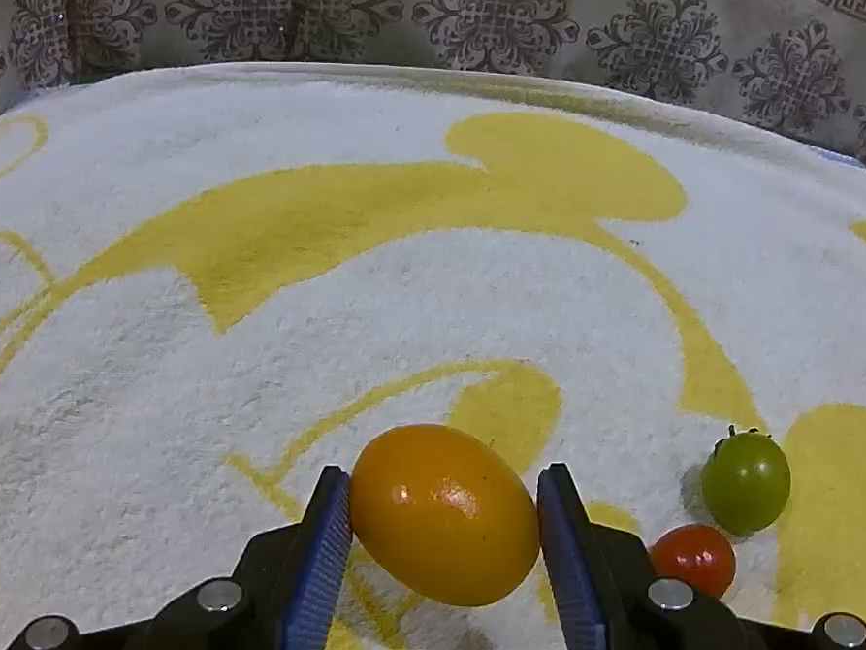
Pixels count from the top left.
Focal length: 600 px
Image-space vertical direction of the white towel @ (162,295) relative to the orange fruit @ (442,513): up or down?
Up.
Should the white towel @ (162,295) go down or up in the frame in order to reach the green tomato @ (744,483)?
Down.
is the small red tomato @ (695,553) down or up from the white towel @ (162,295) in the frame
Down.
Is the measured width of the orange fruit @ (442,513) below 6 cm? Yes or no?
Yes.
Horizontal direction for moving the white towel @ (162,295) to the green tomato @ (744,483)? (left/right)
Right.
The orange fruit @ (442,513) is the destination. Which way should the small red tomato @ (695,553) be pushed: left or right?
Left.
